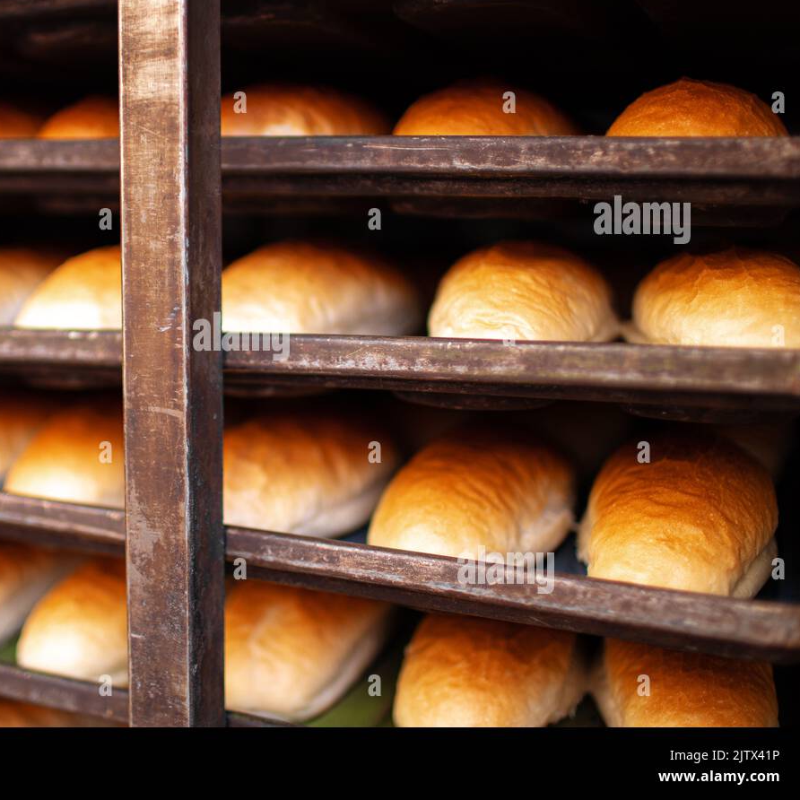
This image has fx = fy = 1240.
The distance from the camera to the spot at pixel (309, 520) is 28 inches.
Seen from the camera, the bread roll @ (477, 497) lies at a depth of 27 inches.
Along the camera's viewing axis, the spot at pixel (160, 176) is 24 inches out.
